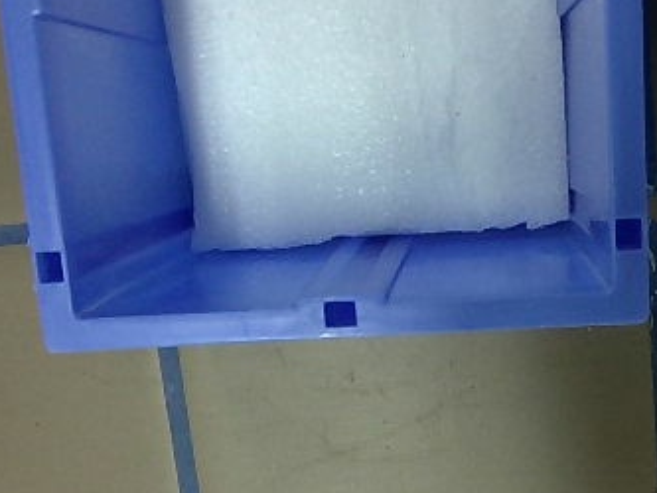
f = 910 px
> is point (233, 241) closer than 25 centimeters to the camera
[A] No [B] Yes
A
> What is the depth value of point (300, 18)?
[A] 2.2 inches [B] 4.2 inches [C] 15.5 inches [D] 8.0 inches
C
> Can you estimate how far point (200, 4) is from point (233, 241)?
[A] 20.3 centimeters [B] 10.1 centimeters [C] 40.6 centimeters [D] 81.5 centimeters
B
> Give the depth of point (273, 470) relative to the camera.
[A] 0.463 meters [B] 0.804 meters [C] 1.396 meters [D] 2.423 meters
A
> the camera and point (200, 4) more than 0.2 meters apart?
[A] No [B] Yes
B
